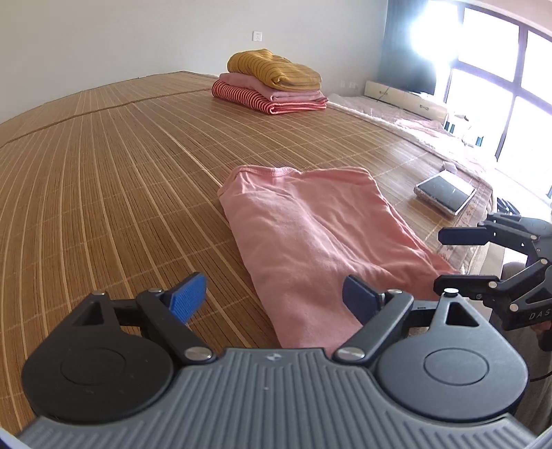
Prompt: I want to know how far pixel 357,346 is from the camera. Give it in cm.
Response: around 6.0 cm

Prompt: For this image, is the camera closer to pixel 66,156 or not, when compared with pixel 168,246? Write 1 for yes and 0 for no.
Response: 0

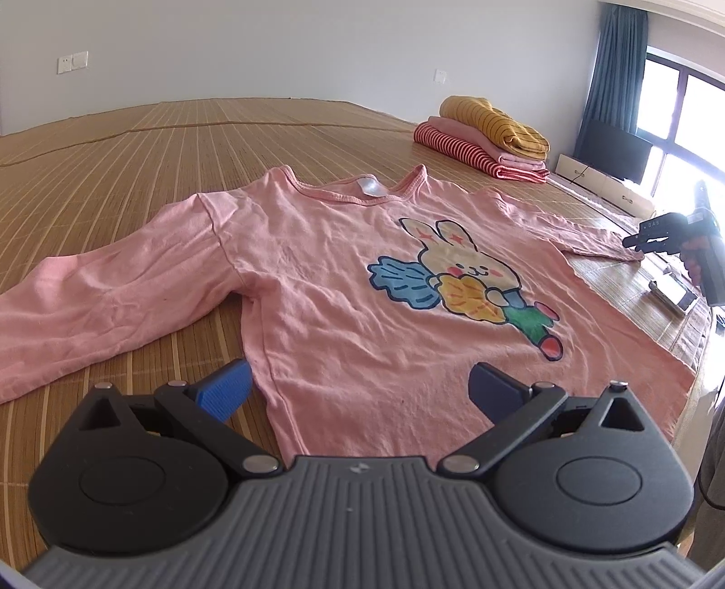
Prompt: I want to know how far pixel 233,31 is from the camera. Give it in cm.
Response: around 117.0 cm

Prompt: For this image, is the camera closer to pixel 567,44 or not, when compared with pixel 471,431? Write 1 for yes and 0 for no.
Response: 0

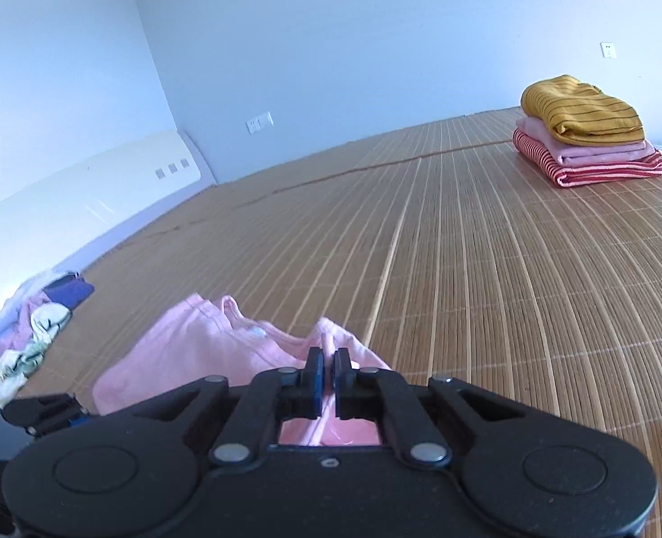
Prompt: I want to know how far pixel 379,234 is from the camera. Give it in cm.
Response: around 44.7 cm

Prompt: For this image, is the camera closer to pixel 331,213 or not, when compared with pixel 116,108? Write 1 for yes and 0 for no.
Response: 1

